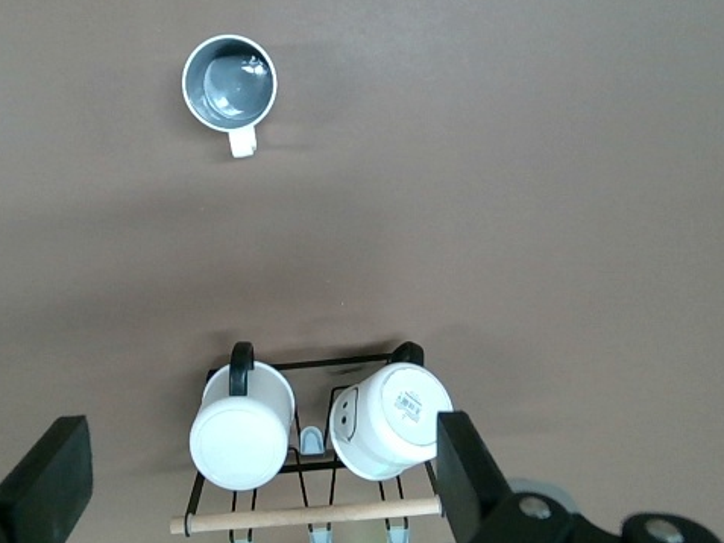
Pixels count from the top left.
From this photo, how wide is the cup located at [384, 416]? Give it in centimeters. -> Best guess: 8.1 cm.
Looking at this picture, how long is the cup located at [384, 416]? Give it in centimeters. -> Approximately 11.8 cm.
